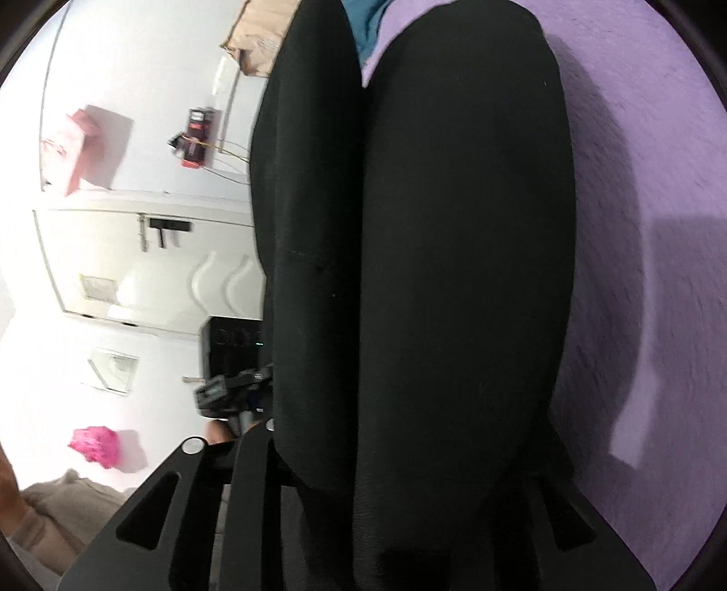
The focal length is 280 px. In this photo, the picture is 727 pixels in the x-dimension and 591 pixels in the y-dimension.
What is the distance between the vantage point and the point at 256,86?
658 millimetres

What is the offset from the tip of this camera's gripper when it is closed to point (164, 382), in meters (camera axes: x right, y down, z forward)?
(-1.170, 0.421, 1.209)

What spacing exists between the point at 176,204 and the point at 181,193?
2.42 inches

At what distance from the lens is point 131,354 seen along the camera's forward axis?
1363 mm

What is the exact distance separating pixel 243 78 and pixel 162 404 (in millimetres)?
1623

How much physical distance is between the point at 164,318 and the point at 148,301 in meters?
0.155

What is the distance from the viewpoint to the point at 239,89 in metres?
0.658

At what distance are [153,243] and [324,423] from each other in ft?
4.960

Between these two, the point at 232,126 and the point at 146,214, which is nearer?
the point at 232,126

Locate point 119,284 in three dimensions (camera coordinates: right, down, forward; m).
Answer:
(-1.416, -0.128, 1.194)

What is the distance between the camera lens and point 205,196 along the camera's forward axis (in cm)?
100.8

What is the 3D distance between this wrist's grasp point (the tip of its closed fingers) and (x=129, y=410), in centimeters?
177.0

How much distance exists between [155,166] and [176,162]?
0.113 meters

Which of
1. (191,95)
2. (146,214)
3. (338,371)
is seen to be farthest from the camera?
(146,214)

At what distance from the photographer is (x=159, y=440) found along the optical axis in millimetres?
1100

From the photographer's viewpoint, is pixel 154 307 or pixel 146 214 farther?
pixel 154 307

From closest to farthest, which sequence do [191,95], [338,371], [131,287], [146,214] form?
[338,371]
[191,95]
[146,214]
[131,287]

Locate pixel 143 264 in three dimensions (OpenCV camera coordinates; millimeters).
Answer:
(-1169, -223, 1175)

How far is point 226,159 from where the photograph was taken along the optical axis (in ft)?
2.828

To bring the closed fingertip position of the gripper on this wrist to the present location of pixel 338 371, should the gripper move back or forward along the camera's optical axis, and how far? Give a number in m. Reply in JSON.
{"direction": "back", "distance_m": 0.061}

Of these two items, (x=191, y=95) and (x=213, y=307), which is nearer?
(x=191, y=95)

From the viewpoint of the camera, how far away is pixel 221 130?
0.780 m

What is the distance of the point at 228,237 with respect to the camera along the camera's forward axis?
119.6cm

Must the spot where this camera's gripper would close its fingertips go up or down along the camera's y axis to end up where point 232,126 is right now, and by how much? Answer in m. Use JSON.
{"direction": "up", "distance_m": 0.669}

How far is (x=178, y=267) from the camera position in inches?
49.23

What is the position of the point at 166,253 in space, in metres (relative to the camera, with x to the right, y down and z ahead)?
(-0.992, -0.268, 1.174)

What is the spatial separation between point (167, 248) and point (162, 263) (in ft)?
0.346
